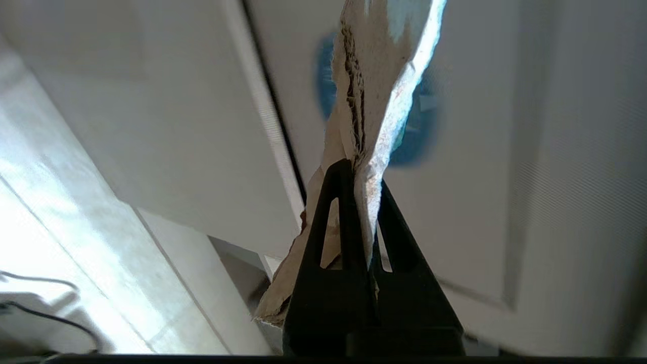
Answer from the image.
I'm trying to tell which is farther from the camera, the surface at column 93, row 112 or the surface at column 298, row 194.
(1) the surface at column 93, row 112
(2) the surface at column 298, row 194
(1) the surface at column 93, row 112
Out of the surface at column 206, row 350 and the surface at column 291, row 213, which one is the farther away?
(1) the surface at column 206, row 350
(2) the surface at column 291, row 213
(1) the surface at column 206, row 350
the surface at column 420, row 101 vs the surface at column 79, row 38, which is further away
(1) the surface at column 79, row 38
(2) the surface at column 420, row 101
(1) the surface at column 79, row 38
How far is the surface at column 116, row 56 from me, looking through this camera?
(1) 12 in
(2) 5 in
(1) 12 in
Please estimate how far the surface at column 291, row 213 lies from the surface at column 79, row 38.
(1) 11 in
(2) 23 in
(1) 11 in
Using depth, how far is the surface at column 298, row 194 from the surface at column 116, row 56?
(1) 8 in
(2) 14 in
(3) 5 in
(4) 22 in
(1) 8 in
